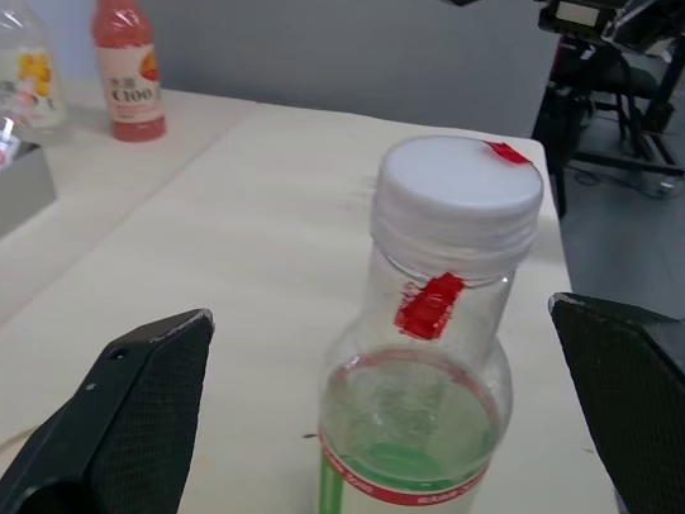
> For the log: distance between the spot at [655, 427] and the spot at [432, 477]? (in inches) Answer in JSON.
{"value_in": 3.4}
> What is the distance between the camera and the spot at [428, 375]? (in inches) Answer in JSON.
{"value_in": 5.4}
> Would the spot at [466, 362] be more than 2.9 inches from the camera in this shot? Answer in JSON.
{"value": true}
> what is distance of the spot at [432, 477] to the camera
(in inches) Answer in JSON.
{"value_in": 5.6}
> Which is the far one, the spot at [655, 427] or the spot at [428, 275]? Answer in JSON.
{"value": "spot at [428, 275]"}
